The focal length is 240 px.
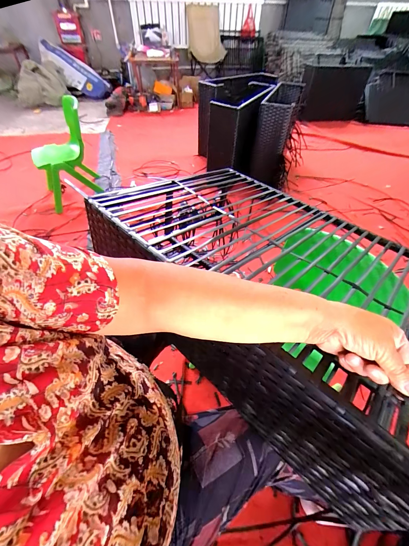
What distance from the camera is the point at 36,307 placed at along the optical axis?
196 millimetres

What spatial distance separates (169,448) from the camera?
290 mm

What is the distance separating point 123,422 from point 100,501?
6.9 centimetres

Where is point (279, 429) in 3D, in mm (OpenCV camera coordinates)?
(107, 223, 341)

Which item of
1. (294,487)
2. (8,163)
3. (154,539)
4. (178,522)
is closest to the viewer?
(154,539)

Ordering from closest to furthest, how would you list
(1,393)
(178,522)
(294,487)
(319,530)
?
(1,393), (178,522), (294,487), (319,530)

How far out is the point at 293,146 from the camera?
154.6 centimetres

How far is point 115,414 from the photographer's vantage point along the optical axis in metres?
0.26

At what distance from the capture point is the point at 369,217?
4.760 ft

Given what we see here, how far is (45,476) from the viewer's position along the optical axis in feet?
0.57

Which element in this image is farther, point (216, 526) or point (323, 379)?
point (216, 526)

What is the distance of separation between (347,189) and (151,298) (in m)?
1.80

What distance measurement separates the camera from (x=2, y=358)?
0.17 metres

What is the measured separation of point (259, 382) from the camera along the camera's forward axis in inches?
13.06

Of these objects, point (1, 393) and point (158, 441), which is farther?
point (158, 441)

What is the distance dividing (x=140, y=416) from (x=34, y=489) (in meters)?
0.13

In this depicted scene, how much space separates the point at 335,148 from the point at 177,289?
2.36 m

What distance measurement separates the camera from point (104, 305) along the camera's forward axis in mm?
238

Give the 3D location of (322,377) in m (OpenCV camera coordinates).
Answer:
(0.136, 0.121, 0.276)

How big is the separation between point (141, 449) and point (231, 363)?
15.8 centimetres

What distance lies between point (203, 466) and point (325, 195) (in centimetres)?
164.1

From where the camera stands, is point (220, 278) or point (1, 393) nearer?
point (1, 393)

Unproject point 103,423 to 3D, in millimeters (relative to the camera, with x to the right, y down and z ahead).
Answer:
(-102, 151, 240)
